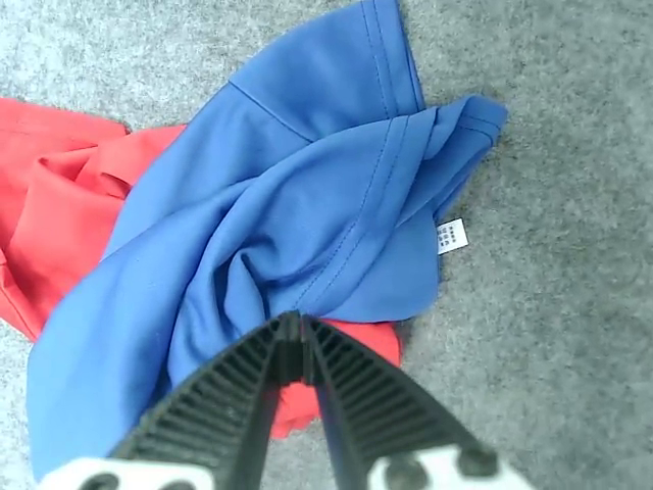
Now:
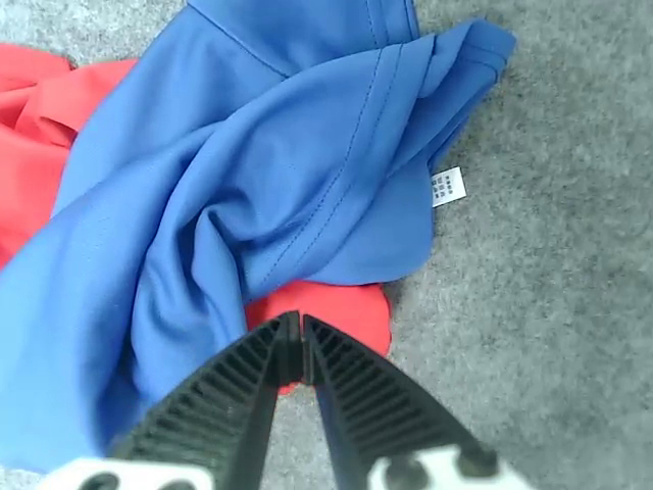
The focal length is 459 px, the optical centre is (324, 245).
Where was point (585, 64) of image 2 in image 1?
[571, 131]
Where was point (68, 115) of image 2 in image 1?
[124, 172]
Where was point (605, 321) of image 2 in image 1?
[605, 363]
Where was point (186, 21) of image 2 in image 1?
[227, 95]
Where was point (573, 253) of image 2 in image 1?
[570, 299]
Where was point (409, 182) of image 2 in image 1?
[416, 231]
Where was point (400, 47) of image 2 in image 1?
[407, 118]
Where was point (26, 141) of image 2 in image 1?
[86, 193]
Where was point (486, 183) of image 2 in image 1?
[487, 233]
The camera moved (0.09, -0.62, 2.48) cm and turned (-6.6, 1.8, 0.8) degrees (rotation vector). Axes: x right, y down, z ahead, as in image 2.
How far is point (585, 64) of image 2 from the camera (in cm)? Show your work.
In image 1: (571, 131)
Lens distortion: small
With the camera's turn undone = (571, 131) rotated by (6.6, -1.8, -0.8) degrees = (559, 72)
Shift in x = 559 − 585 = -26 px
Pixels from centre = 559 − 324 = 235 px
Depth = (focal length × move right − pixels from centre × move ahead) / shift = (459 × 0.09 − 235 × 2.48) / (-26) = (41.31 − 582.8) / (-26) = -541.49 / (-26) = 20.8 cm
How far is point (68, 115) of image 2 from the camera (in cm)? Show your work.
In image 1: (124, 172)
Lens distortion: small
With the camera's turn undone = (124, 172) rotated by (6.6, -1.8, -0.8) degrees = (100, 118)
Shift in x = 100 − 68 = 32 px
Pixels from centre = 100 − 324 = -224 px
Depth = (focal length × move right − pixels from centre × move ahead) / shift = (459 × 0.09 − (-224) × 2.48) / 32 = (41.31 − (-555.52)) / 32 = 596.83 / 32 = 18.7 cm
